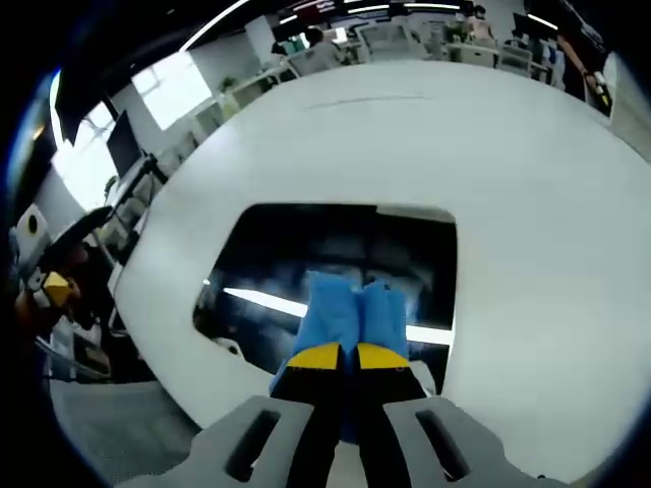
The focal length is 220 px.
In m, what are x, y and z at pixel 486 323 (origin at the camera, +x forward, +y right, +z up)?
(0.111, 0.099, -0.050)

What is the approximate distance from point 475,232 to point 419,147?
13.6cm

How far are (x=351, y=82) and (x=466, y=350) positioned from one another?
69.2 cm

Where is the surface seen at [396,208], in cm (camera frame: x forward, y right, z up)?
(18.0, 5.1, 3.5)

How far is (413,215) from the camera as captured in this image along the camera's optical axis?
0.170 meters

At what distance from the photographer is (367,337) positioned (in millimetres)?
105

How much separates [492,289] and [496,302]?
0.010 metres

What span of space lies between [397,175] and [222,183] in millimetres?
288

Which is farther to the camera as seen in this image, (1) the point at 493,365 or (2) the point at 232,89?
(2) the point at 232,89

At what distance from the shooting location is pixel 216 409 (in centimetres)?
12.1

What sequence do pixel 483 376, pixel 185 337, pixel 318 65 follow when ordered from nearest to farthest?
pixel 483 376, pixel 185 337, pixel 318 65

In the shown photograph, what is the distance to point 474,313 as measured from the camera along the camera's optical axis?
118mm

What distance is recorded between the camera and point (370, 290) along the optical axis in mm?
117

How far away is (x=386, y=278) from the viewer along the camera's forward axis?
0.146 meters

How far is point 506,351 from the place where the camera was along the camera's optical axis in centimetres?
9.5

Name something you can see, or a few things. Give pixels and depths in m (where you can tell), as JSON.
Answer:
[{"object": "white table", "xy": [529, 225]}, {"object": "blue cleaning cloth", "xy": [346, 309], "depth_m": 0.114}, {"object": "mirror", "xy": [336, 254]}]

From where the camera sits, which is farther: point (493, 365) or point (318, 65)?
point (318, 65)

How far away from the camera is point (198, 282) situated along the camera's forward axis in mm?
205
